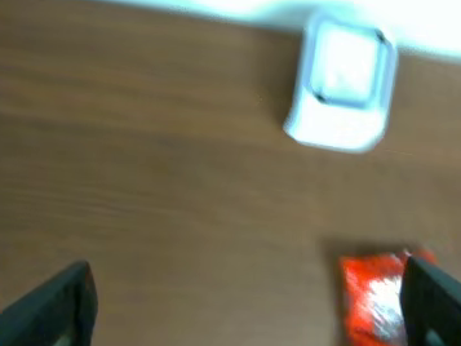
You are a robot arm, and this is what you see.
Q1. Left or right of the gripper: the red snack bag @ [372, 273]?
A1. right

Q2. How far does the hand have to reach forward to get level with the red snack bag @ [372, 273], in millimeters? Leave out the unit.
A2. 252

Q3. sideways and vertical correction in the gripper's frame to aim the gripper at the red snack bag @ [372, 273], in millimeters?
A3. right 123, then down 244

